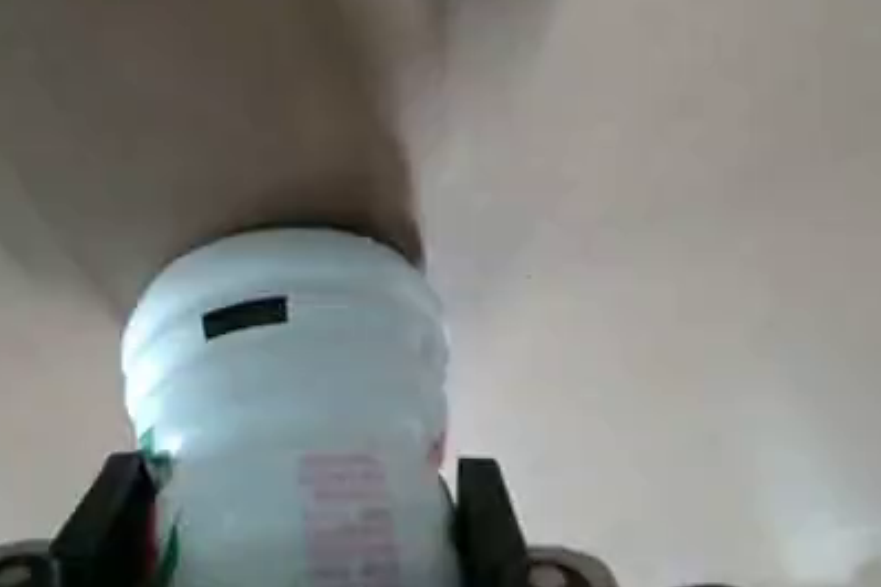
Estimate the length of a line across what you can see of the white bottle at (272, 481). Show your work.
Physical size ≈ 4.2 cm
Opposite edges: (167, 481), (439, 481)
Size in the image = 439 - 167 = 272 px
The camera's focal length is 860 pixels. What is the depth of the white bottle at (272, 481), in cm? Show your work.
Depth = focal length × physical size / size in the image = 860 × 4.2 / 272 = 13.3 cm
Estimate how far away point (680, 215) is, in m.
0.170
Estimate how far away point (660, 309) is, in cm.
20.4
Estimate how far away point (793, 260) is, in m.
0.194
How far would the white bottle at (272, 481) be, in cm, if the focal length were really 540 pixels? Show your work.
Depth = focal length × physical size / size in the image = 540 × 4.2 / 272 = 8.3 cm
